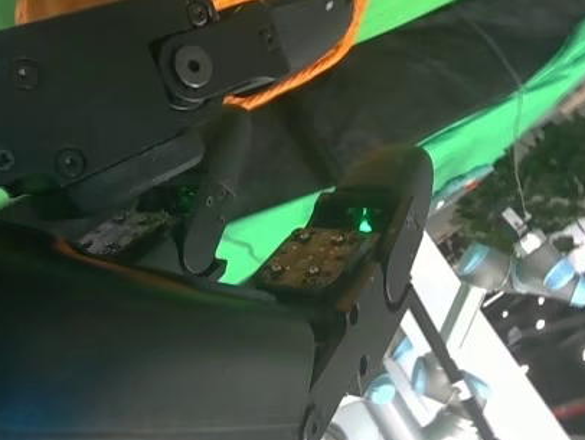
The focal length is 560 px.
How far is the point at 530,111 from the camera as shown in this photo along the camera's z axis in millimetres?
1269

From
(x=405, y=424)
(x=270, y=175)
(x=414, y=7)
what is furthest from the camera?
(x=405, y=424)

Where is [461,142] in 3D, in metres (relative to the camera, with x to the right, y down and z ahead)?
(0.361, -0.166, 1.171)

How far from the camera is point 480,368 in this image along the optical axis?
1837mm

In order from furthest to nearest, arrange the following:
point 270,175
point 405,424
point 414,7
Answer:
point 405,424 → point 270,175 → point 414,7

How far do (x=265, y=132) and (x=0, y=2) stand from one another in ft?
2.087

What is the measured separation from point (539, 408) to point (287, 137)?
1.395 m

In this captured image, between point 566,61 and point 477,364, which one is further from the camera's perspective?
point 477,364

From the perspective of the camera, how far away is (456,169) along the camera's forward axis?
4.729 ft

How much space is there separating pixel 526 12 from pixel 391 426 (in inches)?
45.02

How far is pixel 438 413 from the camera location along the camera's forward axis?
1.632 metres

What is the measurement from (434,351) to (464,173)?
83.0 cm

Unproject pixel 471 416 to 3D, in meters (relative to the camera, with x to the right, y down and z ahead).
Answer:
(0.279, 0.305, 0.869)

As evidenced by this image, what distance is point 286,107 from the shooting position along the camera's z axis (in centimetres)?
101.6

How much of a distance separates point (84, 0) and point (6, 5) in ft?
0.203

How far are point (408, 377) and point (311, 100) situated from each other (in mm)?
939

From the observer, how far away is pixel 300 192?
983mm

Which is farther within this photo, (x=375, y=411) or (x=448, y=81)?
(x=375, y=411)

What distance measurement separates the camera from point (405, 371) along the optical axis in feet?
5.220

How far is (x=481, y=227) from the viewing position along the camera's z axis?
3678 mm

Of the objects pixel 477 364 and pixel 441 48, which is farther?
pixel 477 364

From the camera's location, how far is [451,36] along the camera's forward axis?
1.038 metres

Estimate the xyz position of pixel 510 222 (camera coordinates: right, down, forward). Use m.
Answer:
(0.470, 0.006, 1.184)
